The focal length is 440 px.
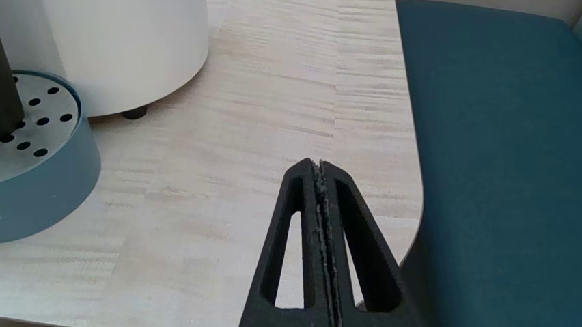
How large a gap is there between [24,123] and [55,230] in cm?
7.2

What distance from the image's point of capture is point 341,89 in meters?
0.399

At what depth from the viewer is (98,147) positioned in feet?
1.036

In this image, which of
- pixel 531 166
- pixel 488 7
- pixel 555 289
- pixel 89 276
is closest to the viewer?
pixel 89 276

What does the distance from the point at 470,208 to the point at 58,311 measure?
2.048 feet

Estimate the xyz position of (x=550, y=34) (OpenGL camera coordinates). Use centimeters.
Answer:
(63.7, 31.6, -112.3)

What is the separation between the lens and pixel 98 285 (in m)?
0.243

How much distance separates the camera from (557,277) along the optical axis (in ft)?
2.011

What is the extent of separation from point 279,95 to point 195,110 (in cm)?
7.5

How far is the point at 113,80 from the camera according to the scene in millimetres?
323

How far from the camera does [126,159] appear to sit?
32.4 cm

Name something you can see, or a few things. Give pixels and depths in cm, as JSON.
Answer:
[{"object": "bench", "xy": [510, 148], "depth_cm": 81.0}, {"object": "blue seat", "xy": [532, 207], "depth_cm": 70.7}]

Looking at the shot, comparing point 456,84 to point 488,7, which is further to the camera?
point 488,7

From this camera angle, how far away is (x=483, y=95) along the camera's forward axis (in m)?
0.921

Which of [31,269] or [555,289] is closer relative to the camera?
[31,269]

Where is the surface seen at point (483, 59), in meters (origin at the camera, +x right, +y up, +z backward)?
(0.434, 0.235, -1.025)

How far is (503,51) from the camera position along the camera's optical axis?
105.3cm
